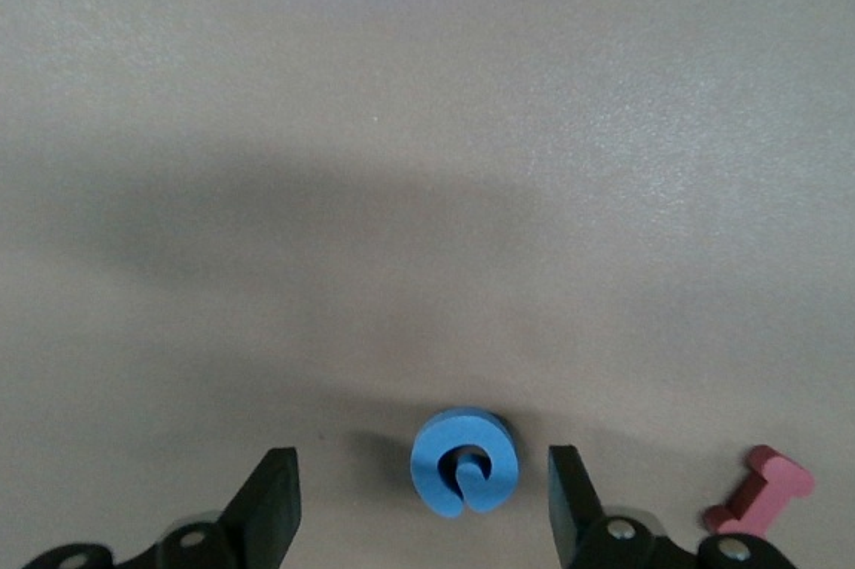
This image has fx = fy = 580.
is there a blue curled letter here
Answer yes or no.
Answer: yes
